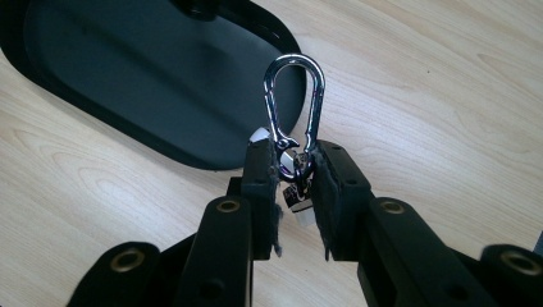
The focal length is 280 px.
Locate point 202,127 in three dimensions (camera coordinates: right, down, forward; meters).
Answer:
(-0.064, -0.025, 0.263)

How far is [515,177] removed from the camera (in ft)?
0.84

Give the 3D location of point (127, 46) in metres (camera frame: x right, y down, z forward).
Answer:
(-0.141, -0.105, 0.271)

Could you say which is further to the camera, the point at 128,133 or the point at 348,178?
the point at 128,133

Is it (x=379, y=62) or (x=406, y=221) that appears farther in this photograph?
(x=379, y=62)

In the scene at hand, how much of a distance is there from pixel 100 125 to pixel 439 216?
330 mm

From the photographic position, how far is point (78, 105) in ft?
0.84

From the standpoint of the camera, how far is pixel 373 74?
0.27 metres

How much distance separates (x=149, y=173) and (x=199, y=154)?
0.05 m

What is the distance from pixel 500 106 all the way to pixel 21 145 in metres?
0.46

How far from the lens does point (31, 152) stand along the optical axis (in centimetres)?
26.5

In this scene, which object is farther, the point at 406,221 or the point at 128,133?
the point at 128,133

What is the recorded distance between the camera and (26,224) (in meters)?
0.26

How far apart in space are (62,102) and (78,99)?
0.02 metres

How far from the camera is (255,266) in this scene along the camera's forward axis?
0.824 feet

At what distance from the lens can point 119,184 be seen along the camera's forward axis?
0.26 metres

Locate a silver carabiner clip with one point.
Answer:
(272,96)

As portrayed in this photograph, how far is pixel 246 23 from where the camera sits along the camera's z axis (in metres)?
0.27
